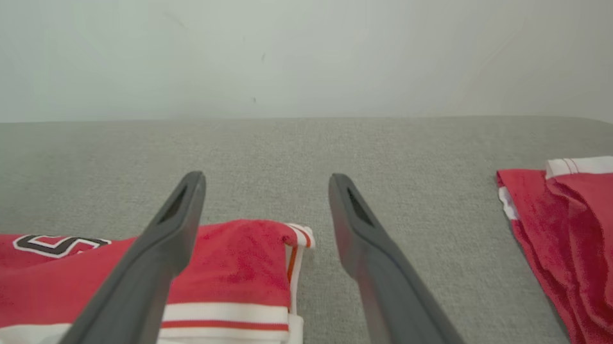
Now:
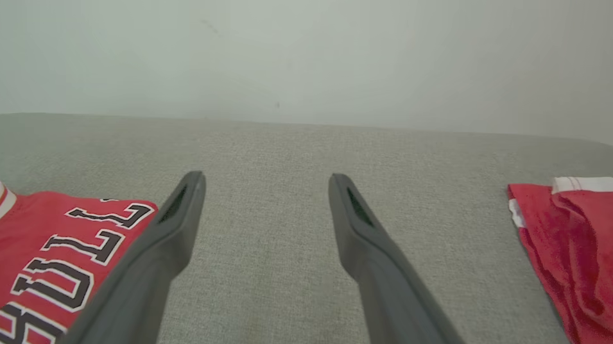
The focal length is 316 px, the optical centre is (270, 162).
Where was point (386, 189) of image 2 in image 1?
[362, 185]
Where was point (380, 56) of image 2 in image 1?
[356, 41]
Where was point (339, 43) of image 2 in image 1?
[312, 30]
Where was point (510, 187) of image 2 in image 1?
[499, 173]
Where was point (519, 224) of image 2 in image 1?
[511, 216]
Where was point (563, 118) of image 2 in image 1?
[550, 96]
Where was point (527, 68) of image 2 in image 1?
[510, 45]
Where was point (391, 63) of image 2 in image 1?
[368, 49]
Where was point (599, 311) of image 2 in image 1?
[610, 318]
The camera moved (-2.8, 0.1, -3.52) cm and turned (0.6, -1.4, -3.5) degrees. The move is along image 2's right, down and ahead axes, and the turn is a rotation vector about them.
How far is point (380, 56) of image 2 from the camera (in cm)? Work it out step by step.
In image 1: (356, 41)
Lens distortion: small
With the camera's turn undone = (356, 41) rotated by (-0.6, 1.4, 3.5) degrees = (371, 50)
Shift in x = 371 - 380 = -9 px, too small to triangulate
Depth: about 60.0 cm
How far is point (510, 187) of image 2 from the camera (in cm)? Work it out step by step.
In image 1: (499, 173)
Lens distortion: small
With the camera's turn undone = (499, 173) rotated by (-0.6, 1.4, 3.5) degrees = (510, 191)
Shift in y = 191 - 187 = 4 px, too small to triangulate
Depth: about 29.0 cm
